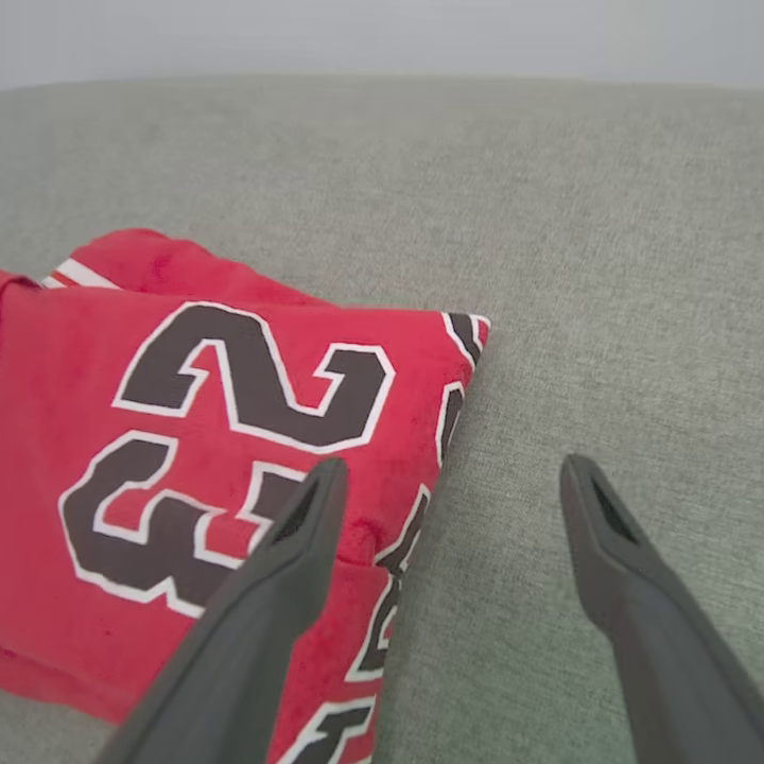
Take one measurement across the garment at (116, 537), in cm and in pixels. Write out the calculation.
Real size ≈ 16.7 cm
Edges: (81, 709), (179, 242)
Size in pixels = sqrt((179 - 81)^2 + (709 - 242)^2) = 477 px
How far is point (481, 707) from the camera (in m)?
0.14
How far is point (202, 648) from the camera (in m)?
0.07
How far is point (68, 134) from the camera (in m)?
0.36
